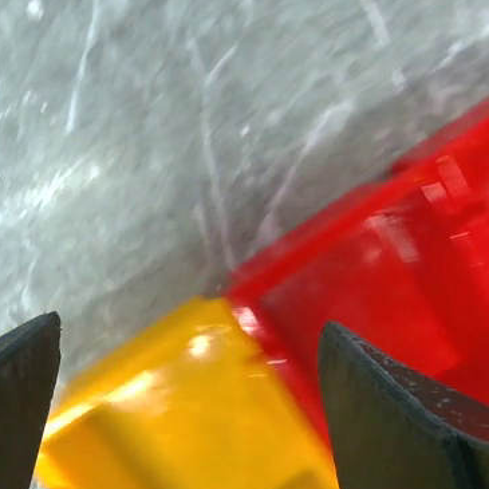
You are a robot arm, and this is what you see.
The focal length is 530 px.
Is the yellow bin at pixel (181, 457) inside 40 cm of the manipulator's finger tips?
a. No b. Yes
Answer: b.
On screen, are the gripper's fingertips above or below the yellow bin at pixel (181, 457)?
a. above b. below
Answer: a.
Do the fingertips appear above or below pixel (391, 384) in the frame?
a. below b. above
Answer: b.
